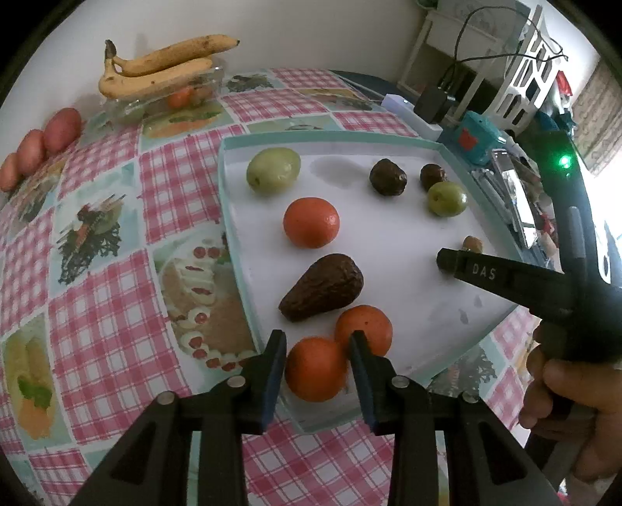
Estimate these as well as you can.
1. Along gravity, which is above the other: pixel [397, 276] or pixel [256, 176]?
pixel [256, 176]
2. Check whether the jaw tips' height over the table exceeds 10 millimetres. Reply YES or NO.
YES
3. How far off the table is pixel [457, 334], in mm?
0 millimetres
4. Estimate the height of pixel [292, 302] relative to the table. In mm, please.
19 millimetres
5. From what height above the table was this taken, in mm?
155 millimetres
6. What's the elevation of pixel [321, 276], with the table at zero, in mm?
29 millimetres
